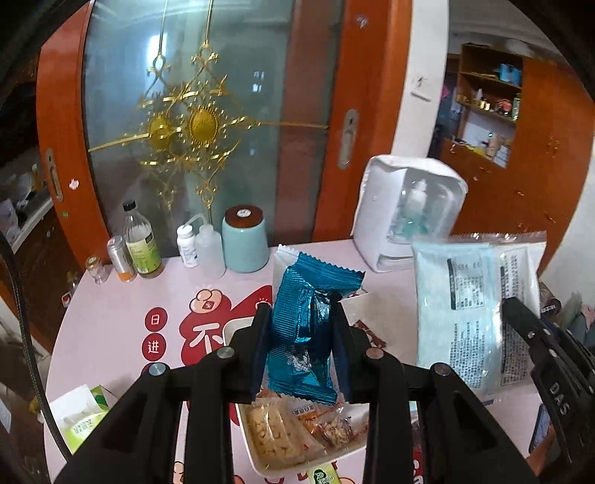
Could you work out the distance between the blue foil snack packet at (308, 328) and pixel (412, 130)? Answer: roughly 0.656 metres
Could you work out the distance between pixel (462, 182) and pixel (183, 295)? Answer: roughly 0.742 metres
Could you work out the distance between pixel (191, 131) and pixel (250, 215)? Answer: roughly 0.237 metres
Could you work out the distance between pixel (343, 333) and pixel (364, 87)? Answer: roughly 0.574 metres
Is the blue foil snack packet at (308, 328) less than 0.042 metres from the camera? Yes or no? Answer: no
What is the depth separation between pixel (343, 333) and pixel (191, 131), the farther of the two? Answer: roughly 0.324 metres
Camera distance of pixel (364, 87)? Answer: roughly 0.433 metres
